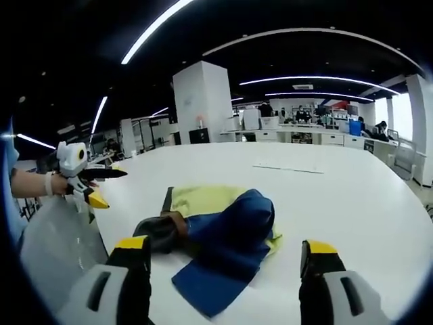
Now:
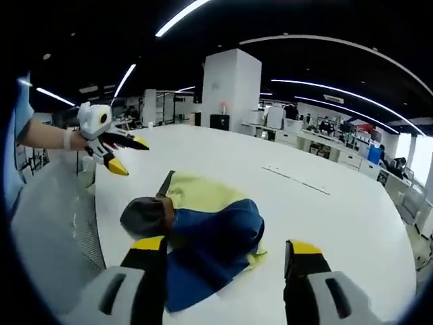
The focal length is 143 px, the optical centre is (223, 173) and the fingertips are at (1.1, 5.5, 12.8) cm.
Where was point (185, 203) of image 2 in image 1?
[192, 210]
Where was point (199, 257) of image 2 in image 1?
[221, 255]
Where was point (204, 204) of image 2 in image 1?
[212, 206]
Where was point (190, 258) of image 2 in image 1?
[212, 260]
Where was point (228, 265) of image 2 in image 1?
[251, 253]
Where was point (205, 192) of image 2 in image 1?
[209, 196]
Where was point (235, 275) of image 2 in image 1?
[260, 262]
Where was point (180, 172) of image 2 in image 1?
[179, 187]
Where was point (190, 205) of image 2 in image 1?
[198, 211]
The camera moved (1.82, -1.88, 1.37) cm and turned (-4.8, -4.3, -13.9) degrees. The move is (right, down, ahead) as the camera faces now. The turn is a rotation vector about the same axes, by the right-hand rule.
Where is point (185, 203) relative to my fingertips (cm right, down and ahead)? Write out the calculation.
Match in image 1: (192, 210)
Lens distortion: small
Corrected for the turn = (192, 210) rotated by (4.8, 4.3, 13.9) degrees = (197, 190)
Shift in y = 190 - 203 = -13 px
Pixels from centre = 190 - 173 = 17 px
Depth = (focal length · move down - pixels from centre · move ahead) / shift = (143 · (-1.88) - 17 · 1.37) / (-13) = (-268.84 - 23.29) / (-13) = -292.13 / (-13) = 22.5 cm
Right of the camera ≈ -6.2 cm
Down from the camera ≈ 4.8 cm
Offset = (right, down, depth) - fingertips = (-6.2, 4.8, 22.5) - (1.1, 5.5, 12.8) = (-7.3, -0.7, 9.7) cm
Between the fingers? no
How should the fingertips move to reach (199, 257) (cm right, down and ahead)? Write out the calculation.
Match in image 1: (221, 255)
Lens distortion: too large to triangulate
Depth by eye ≈ 16.4 cm
Right of the camera ≈ -3.1 cm
Down from the camera ≈ 11.0 cm
Offset = (right, down, depth) - fingertips = (-3.1, 11.0, 16.4) - (1.1, 5.5, 12.8) = (-4.2, 5.5, 3.6) cm
Between the fingers? no
